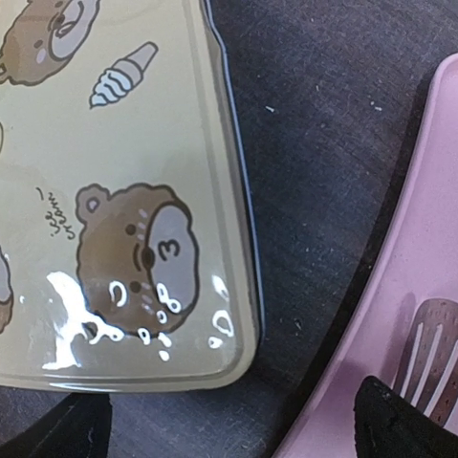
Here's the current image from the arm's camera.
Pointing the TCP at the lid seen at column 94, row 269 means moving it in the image up.
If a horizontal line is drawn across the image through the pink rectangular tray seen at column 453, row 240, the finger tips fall below it.
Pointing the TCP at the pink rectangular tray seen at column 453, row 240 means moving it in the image up.
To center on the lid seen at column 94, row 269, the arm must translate left.
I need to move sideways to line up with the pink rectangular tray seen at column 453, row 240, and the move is 9.6 centimetres right.
